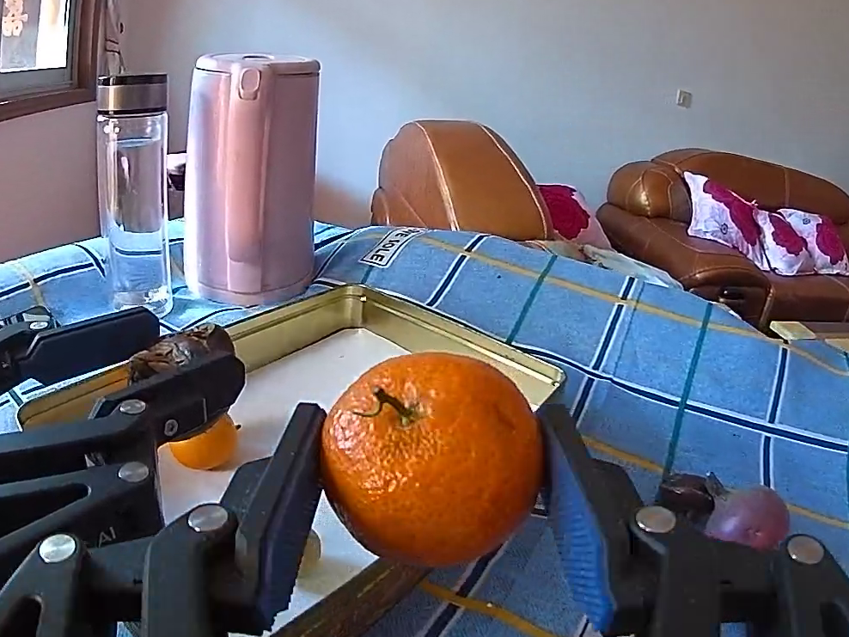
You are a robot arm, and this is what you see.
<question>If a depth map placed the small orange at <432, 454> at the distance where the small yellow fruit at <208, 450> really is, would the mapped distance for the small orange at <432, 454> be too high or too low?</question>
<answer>too high</answer>
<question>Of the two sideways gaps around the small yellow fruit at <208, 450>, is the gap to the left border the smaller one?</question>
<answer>yes</answer>
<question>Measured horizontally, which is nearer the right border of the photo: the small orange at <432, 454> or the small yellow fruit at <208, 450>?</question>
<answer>the small orange</answer>
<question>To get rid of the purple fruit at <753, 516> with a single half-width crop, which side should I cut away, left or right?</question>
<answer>right</answer>
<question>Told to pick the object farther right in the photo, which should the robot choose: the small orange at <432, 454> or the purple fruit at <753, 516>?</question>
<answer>the purple fruit</answer>
